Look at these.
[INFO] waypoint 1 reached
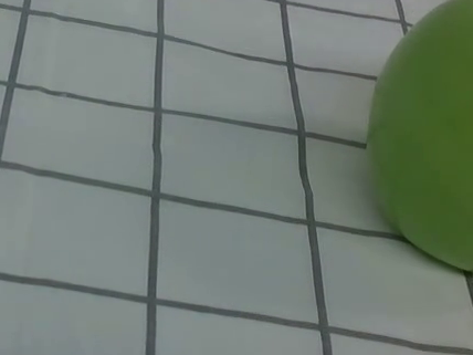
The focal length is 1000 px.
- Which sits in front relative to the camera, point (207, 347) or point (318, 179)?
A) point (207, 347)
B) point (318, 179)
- A) point (207, 347)
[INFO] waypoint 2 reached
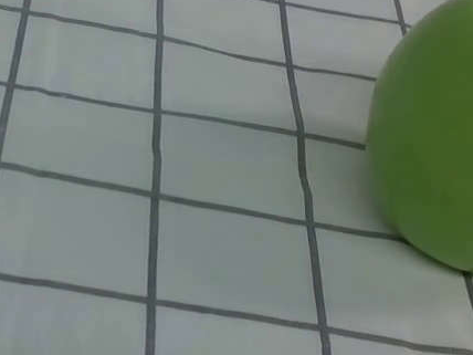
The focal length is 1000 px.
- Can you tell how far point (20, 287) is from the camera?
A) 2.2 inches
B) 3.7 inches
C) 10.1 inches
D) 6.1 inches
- C) 10.1 inches
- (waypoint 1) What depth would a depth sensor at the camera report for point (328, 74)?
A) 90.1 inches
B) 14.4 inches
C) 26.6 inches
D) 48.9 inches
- B) 14.4 inches
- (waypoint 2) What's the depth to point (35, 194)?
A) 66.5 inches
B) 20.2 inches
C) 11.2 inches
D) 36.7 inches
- C) 11.2 inches
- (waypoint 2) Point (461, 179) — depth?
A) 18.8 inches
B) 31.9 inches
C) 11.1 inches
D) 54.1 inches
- C) 11.1 inches
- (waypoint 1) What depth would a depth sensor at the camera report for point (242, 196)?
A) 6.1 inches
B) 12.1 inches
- B) 12.1 inches
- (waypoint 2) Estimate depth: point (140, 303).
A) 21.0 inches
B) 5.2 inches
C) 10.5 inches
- C) 10.5 inches
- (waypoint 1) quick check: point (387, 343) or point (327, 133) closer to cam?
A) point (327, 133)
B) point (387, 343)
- B) point (387, 343)
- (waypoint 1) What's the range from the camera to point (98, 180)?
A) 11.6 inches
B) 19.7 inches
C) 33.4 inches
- A) 11.6 inches
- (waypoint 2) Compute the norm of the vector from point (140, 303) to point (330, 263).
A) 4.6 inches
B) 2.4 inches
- B) 2.4 inches
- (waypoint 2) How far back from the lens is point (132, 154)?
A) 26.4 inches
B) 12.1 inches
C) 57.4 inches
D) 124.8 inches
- B) 12.1 inches
